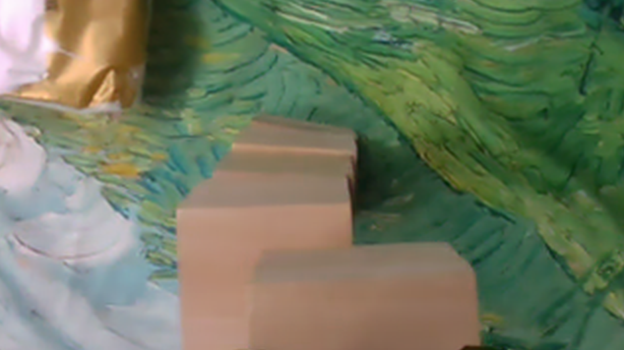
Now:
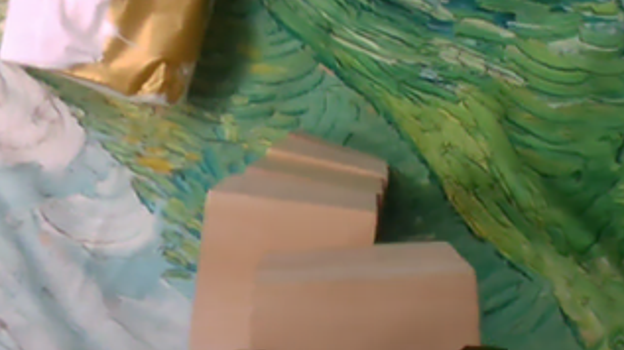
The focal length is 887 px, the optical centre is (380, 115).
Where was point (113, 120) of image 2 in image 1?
[70, 133]
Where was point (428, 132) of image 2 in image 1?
[391, 95]
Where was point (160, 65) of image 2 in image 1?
[108, 73]
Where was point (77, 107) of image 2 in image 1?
[32, 125]
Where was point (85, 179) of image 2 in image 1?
[53, 196]
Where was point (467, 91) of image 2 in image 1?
[423, 47]
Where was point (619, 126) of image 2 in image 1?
[578, 59]
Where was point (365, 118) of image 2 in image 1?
[326, 91]
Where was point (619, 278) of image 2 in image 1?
[598, 207]
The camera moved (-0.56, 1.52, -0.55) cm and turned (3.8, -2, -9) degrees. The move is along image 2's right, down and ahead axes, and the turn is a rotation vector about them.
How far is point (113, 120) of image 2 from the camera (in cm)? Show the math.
Same point in image 1: (70, 133)
Lens distortion: small
With the camera's turn undone = (70, 133) rotated by (-3.8, 2, 9) degrees = (100, 145)
Shift in y = 145 - 120 = 25 px
Pixels from centre = 145 - 115 = 30 px
Depth = (focal length * move down - pixels from centre * move ahead) / shift = (887 * 1.52 - 30 * (-0.55)) / 25 = (1348.24 - (-16.5)) / 25 = 1364.74 / 25 = 54.6 cm
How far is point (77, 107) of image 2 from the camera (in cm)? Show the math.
Same point in image 1: (32, 125)
Lens distortion: small
With the camera's turn undone = (32, 125) rotated by (-3.8, 2, 9) degrees = (65, 132)
Shift in y = 132 - 107 = 25 px
Pixels from centre = 132 - 115 = 17 px
Depth = (focal length * move down - pixels from centre * move ahead) / shift = (887 * 1.52 - 17 * (-0.55)) / 25 = (1348.24 - (-9.35)) / 25 = 1357.59 / 25 = 54.3 cm
